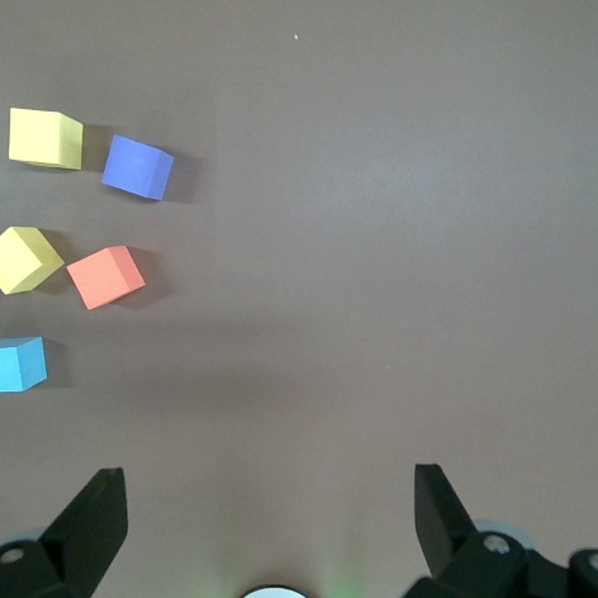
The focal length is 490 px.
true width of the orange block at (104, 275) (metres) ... 0.08
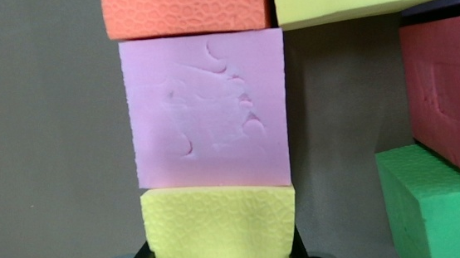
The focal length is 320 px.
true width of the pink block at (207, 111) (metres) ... 0.06
